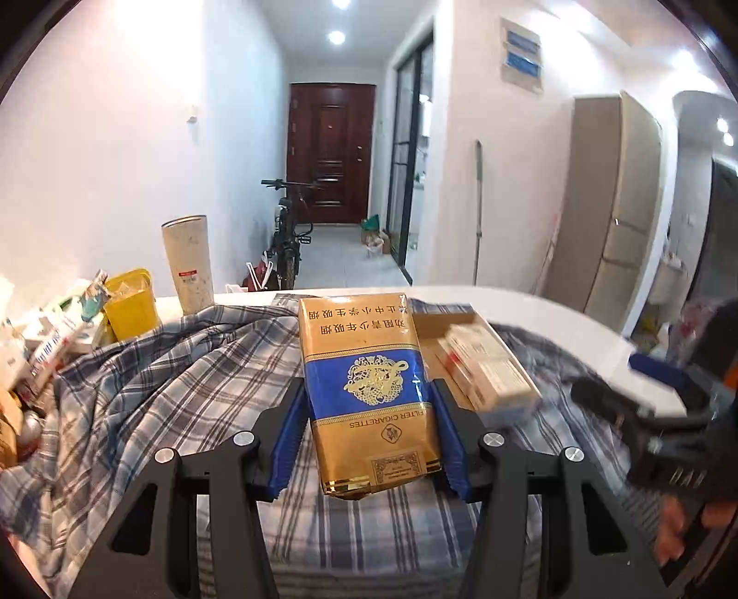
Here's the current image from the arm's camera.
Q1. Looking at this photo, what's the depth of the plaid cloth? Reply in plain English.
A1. 29.3 cm.

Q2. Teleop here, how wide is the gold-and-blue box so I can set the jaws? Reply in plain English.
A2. I'd say 4.5 cm.

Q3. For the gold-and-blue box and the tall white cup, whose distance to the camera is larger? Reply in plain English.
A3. The tall white cup sits farther back.

